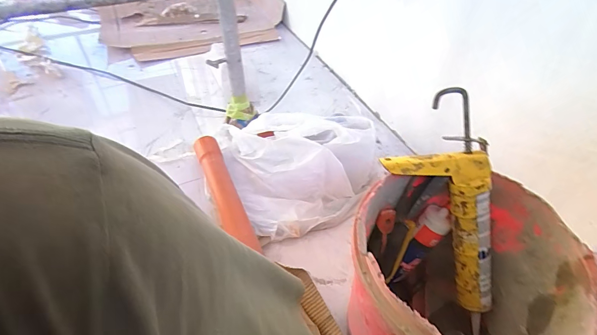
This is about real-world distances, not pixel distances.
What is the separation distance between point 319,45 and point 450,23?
0.471 meters

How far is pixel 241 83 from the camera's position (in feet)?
3.278

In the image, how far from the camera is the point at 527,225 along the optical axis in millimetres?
499

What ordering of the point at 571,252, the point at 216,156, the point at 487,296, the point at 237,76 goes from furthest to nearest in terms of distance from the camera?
the point at 237,76 > the point at 216,156 > the point at 487,296 > the point at 571,252

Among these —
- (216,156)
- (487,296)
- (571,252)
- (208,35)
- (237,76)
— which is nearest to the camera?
(571,252)

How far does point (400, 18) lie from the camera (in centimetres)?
101.6

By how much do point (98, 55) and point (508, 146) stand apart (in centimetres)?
133.3

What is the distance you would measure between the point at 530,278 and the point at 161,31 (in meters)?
1.467

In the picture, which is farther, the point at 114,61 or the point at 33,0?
the point at 33,0

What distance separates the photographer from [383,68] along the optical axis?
1225 millimetres

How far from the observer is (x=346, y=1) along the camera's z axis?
0.964 meters

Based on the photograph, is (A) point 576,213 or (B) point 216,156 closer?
(A) point 576,213

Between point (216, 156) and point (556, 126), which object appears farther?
point (216, 156)

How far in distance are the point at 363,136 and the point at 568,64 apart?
0.398 meters

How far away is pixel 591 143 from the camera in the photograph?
1.793 ft

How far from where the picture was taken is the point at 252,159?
87.1 cm

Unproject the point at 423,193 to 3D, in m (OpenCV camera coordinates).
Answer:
(0.185, 0.039, 0.505)

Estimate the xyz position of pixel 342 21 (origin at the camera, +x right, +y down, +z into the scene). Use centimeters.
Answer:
(14.0, -46.1, 108.6)

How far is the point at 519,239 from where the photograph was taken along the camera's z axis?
522 mm

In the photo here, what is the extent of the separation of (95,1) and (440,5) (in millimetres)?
840

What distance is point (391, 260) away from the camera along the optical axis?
0.564m

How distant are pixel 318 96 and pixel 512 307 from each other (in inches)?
33.26

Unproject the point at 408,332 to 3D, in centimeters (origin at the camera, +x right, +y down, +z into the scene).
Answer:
(11.6, 17.5, 36.3)
